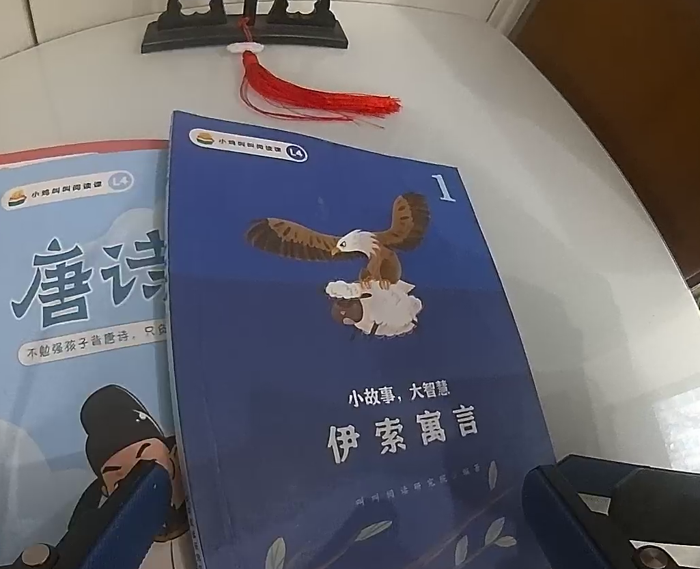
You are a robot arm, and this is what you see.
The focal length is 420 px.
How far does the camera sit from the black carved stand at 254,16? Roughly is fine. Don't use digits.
Twenty-seven centimetres.
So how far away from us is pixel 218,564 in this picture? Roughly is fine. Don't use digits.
Nine centimetres.
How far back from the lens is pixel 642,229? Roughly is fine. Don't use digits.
Thirty centimetres.
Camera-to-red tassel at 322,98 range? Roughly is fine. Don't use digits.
Twenty-five centimetres.
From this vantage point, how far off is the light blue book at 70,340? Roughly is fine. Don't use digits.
Eleven centimetres.
